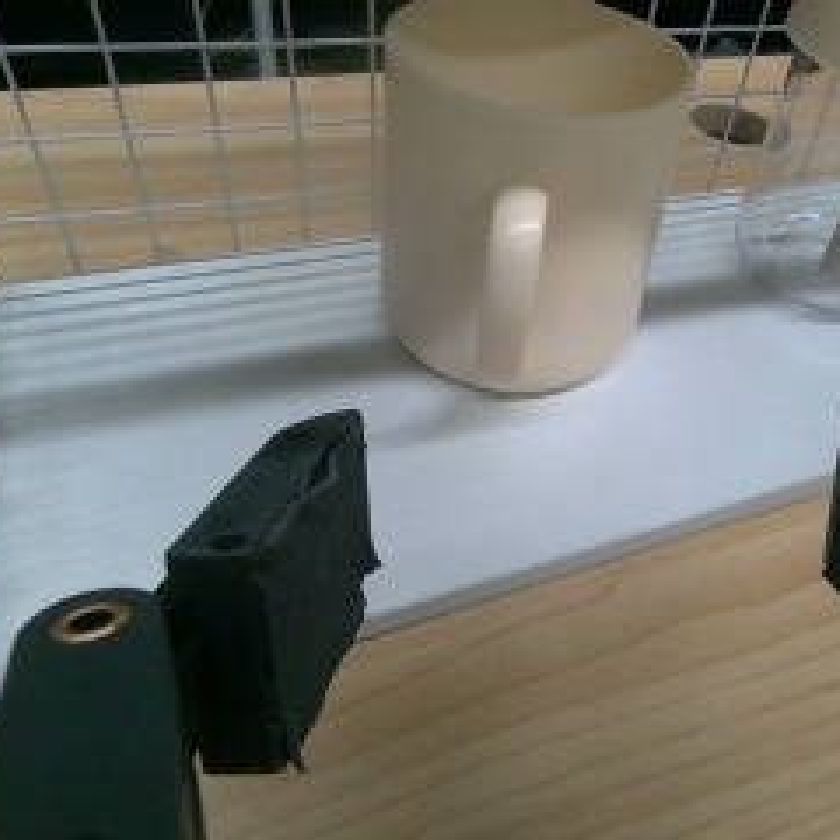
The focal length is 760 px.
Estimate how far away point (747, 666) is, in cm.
20.2
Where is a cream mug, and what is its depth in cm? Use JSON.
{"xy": [530, 183], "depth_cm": 17.9}
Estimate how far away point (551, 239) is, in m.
0.191
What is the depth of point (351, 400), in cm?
22.6
